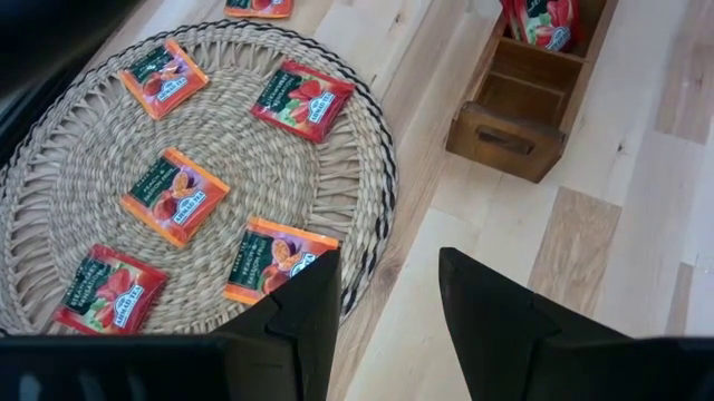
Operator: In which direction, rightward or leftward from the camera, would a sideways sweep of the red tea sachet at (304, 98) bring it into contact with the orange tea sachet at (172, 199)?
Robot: Leftward.
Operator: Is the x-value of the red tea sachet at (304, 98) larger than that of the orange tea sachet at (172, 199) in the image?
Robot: Yes.
